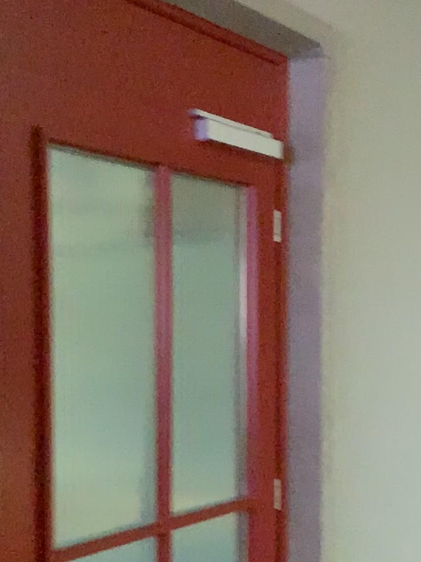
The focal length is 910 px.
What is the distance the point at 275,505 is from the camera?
2641 mm

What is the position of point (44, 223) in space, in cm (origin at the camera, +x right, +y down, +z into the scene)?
(-34, -12, 191)

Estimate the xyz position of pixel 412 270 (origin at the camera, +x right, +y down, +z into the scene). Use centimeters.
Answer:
(73, -4, 326)

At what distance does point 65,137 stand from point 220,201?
35.1 inches

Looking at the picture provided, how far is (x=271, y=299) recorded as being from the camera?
2.69 m

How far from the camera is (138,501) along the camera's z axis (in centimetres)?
213

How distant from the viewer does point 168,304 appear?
2213mm

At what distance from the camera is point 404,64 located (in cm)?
321

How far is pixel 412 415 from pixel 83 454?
1.56m

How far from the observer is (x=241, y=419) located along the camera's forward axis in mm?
2745

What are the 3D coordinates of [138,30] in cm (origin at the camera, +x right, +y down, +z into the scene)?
(-17, -58, 220)

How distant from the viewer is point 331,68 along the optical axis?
276 cm

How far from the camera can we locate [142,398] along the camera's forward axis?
215 cm

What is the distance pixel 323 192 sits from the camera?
2.71m
